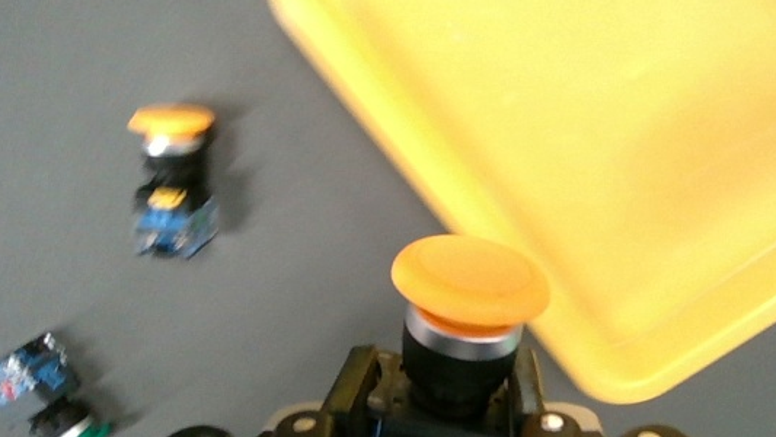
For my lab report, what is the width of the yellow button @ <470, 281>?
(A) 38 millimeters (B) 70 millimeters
A

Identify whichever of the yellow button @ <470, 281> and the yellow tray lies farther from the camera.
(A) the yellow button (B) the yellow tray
B

